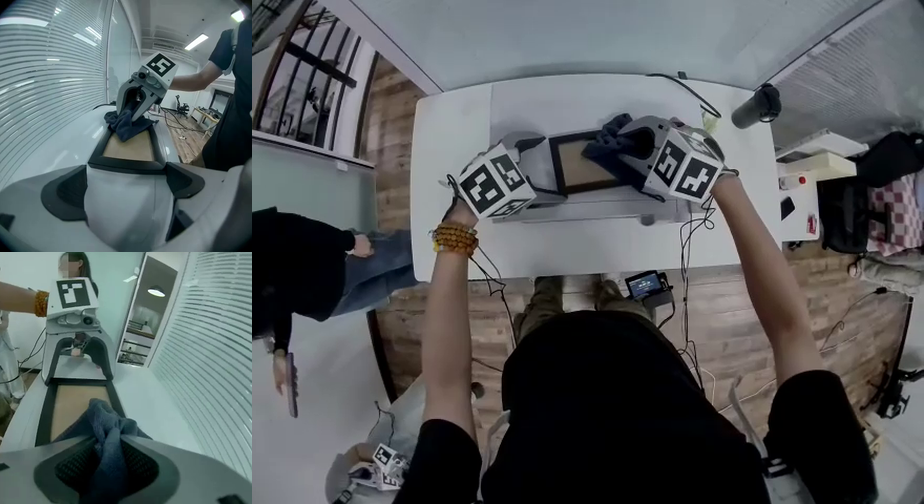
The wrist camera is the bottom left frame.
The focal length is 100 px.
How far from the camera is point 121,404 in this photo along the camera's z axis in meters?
0.18

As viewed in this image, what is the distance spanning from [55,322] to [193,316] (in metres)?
0.54

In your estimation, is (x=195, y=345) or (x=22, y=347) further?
(x=22, y=347)

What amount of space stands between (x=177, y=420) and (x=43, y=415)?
23.1cm

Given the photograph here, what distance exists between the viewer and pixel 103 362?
215mm

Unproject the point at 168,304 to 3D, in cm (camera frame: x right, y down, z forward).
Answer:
(24.8, -40.8, 51.6)

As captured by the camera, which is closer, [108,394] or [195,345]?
[108,394]

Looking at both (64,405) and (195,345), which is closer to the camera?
(64,405)

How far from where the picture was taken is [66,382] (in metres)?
0.17

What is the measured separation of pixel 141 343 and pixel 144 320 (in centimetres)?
120.5

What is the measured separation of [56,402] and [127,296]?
151.7cm

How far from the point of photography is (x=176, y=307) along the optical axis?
489 mm

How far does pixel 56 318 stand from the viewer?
0.477ft

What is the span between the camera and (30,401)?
0.392 feet

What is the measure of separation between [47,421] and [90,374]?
0.454 ft

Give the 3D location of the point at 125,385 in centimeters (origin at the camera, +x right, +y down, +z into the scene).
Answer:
(-0.1, 1.6, 23.5)

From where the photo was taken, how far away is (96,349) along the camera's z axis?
0.714ft

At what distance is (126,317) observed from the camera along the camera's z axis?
4.343 feet

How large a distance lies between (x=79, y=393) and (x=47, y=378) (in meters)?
0.06

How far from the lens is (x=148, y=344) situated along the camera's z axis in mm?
2186

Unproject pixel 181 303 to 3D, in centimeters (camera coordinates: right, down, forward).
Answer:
(30.0, -39.0, 46.9)

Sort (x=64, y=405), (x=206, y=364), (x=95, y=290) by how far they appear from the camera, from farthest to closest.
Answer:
(x=206, y=364) → (x=95, y=290) → (x=64, y=405)

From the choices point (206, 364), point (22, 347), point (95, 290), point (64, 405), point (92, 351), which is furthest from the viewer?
point (22, 347)
